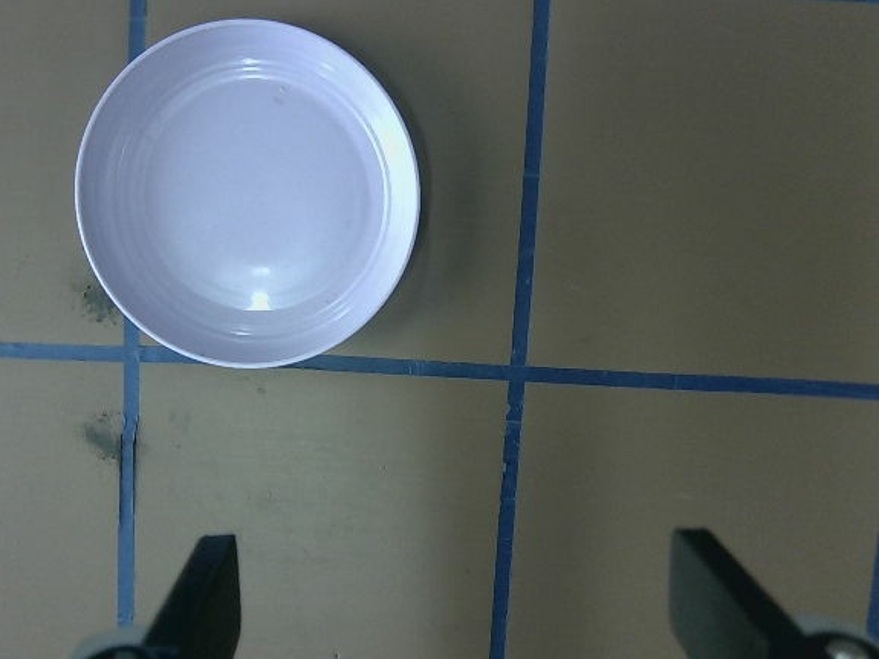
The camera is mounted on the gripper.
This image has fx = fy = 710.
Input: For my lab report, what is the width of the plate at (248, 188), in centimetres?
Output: 19.8 centimetres
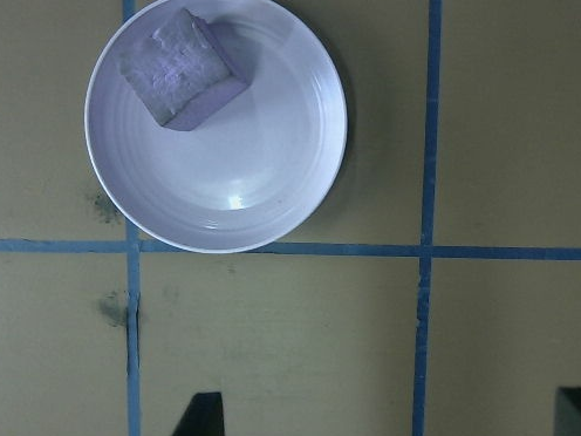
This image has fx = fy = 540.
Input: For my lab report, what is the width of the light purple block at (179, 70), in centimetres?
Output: 7.1 centimetres
